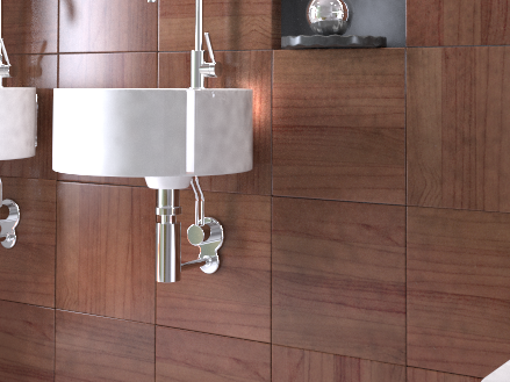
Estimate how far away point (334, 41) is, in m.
2.159
